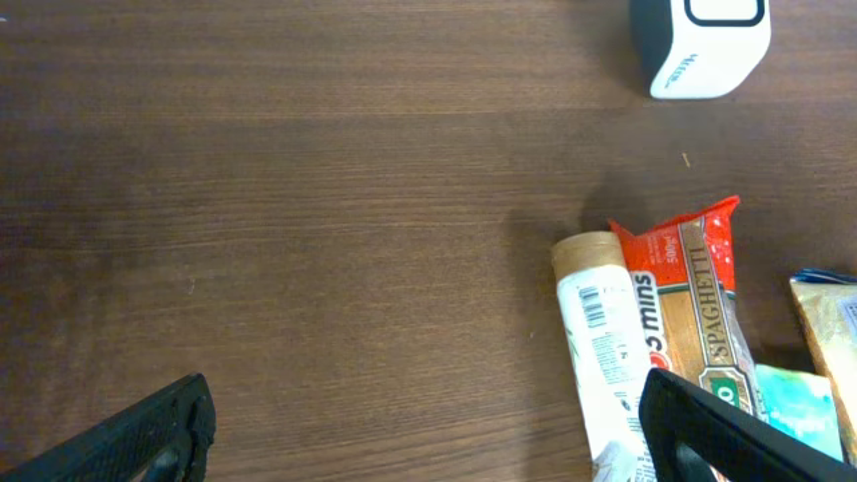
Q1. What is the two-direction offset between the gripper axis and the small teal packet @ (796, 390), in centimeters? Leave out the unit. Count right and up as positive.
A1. [+24, -14]

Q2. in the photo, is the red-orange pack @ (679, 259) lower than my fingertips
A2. no

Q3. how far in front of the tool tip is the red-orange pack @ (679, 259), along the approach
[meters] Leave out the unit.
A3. 0.19

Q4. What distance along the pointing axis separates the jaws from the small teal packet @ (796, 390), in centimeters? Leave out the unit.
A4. 14

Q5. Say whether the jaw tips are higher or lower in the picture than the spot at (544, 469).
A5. higher

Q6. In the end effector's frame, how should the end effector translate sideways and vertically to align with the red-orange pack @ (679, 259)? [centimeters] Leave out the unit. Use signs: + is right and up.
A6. [+17, -7]

